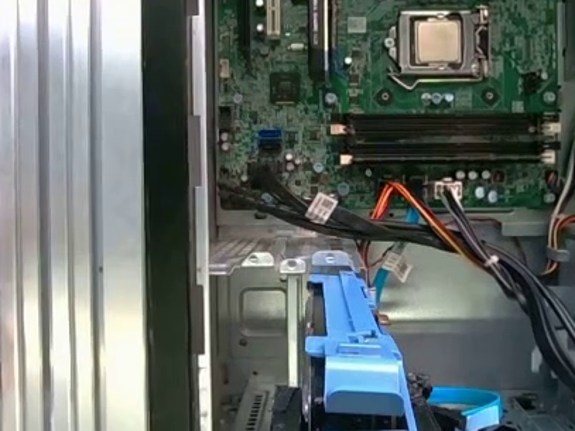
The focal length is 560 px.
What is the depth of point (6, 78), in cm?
41.9
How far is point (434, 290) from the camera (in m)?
0.421
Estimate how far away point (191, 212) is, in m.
0.247
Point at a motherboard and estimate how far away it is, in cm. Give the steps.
Position in the image: (386, 12)
Edges: (216, 38), (558, 38)
Apparent size = 558 − 216 = 342 px
Real size ≈ 24.5 cm
Depth = focal length × real size ÷ apparent size = 560 × 24.5 ÷ 342 = 40.1 cm
